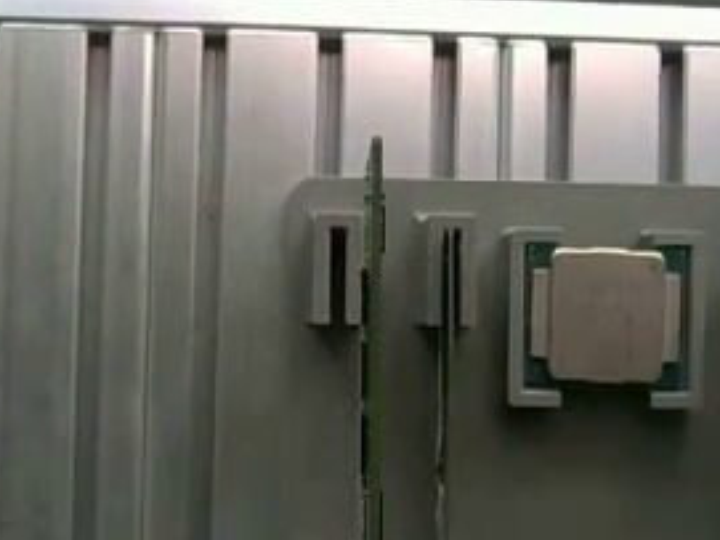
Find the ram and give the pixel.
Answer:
(373, 418)

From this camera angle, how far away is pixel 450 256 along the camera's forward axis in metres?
0.33

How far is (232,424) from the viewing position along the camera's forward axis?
1.159 ft

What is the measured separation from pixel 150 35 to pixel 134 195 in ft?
0.18

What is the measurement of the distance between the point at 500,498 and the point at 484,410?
3.0 cm

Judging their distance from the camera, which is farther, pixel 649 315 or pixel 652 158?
pixel 652 158

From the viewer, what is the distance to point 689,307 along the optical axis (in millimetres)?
348

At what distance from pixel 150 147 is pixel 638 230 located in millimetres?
170

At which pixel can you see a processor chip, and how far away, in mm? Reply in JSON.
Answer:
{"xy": [609, 312], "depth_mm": 344}

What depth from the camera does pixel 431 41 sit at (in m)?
0.37

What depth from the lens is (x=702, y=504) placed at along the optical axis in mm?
358

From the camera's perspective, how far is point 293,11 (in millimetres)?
365

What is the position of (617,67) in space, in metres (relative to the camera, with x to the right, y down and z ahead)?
(0.090, -0.070, 0.371)

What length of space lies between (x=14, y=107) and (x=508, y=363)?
7.42 inches

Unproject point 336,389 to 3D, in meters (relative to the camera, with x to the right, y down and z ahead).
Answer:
(-0.008, 0.040, 0.353)

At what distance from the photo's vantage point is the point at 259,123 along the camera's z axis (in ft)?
1.18

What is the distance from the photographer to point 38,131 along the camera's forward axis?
0.36 metres
